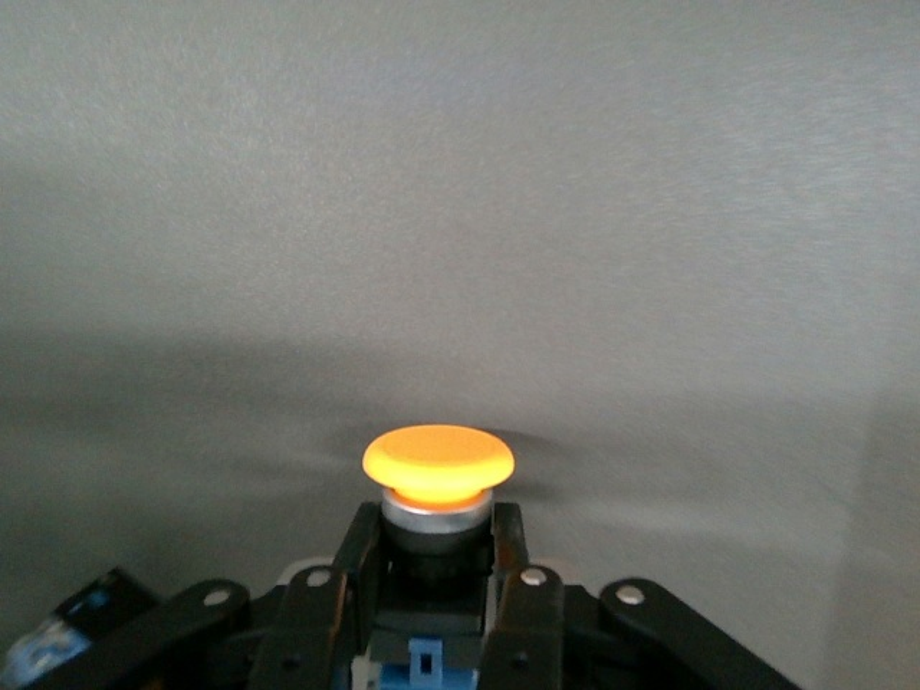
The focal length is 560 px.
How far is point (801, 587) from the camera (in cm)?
18.2
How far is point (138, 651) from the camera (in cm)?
9.4
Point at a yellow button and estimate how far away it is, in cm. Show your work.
Location: (439, 466)
Edges: (364, 467), (513, 467)
Apparent span = 513 - 364 = 149 px
Actual span ≈ 3.9 cm
Depth = focal length * actual span / apparent span = 560 * 3.9 / 149 = 14.7 cm
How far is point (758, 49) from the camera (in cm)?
16.3
